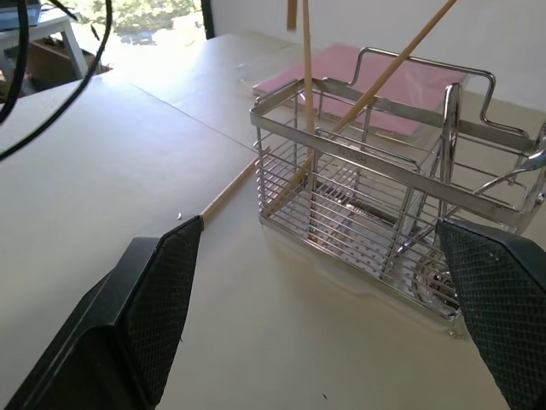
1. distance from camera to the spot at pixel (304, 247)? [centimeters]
34.1cm.
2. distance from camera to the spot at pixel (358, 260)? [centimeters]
31.8cm.
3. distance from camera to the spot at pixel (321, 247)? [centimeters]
32.6cm.
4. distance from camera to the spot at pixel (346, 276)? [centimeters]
31.3cm.
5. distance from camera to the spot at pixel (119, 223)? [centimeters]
37.9cm.
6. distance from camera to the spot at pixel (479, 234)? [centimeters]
8.1cm.
